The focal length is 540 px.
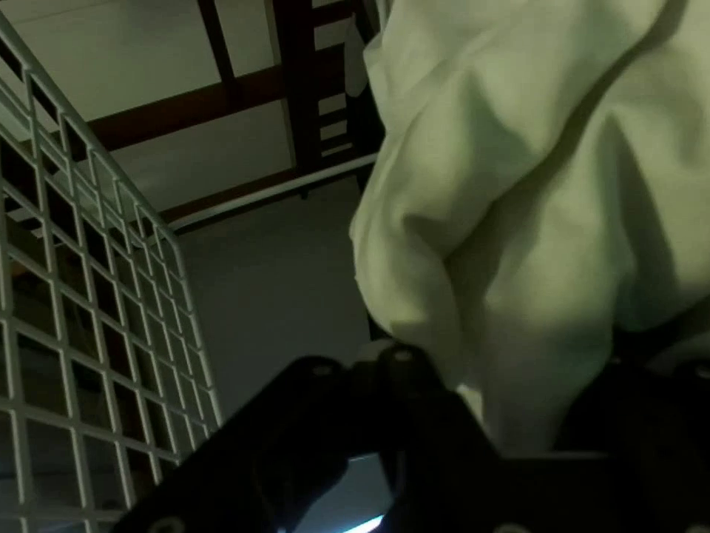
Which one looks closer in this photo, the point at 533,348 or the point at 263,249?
the point at 533,348

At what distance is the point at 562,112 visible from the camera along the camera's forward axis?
0.109 meters

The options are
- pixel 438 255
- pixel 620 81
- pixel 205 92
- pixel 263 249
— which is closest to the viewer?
pixel 620 81

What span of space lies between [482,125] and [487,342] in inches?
1.96

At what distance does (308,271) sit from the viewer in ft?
5.311

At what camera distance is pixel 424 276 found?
13.0 centimetres

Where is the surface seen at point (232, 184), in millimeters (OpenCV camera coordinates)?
(-348, -233, 1559)

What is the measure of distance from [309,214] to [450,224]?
1543mm

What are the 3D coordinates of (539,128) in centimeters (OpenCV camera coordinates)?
(3.8, -2.9, 11.1)

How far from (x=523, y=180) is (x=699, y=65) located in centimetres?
3.9

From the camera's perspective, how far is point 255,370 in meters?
1.561

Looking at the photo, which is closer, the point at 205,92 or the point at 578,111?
the point at 578,111

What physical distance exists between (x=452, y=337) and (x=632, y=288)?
0.139ft

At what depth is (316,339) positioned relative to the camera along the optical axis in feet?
5.180

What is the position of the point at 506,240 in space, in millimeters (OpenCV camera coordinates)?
(35, -6, 125)

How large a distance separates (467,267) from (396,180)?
2.8 centimetres

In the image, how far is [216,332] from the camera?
1.583m

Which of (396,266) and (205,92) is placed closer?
(396,266)

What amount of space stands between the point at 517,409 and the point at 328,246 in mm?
1518

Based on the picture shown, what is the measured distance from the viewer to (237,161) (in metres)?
1.466

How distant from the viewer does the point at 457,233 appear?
0.426 feet

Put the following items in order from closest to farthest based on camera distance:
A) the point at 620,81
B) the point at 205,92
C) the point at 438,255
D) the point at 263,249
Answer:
the point at 620,81
the point at 438,255
the point at 205,92
the point at 263,249

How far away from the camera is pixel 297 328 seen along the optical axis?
5.202ft
